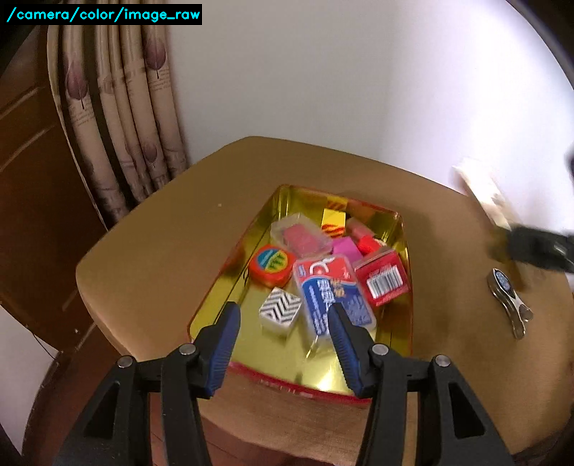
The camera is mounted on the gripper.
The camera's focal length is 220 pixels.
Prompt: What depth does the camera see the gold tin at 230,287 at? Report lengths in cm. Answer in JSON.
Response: {"result_cm": 22}

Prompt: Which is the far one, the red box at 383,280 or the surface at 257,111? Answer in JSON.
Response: {"result": "surface at 257,111"}

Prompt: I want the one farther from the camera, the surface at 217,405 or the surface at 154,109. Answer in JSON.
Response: {"result": "surface at 154,109"}

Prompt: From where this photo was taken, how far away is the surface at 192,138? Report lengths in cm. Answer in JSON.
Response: {"result_cm": 71}

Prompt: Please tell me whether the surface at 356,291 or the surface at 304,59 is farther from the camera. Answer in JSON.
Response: {"result": "surface at 304,59"}

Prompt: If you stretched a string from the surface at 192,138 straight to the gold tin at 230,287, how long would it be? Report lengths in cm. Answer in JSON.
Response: {"result_cm": 72}

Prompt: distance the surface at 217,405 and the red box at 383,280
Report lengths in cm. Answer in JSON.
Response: {"result_cm": 19}

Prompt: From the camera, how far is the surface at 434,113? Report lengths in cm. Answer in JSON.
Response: {"result_cm": 35}

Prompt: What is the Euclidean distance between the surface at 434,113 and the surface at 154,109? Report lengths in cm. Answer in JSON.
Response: {"result_cm": 84}

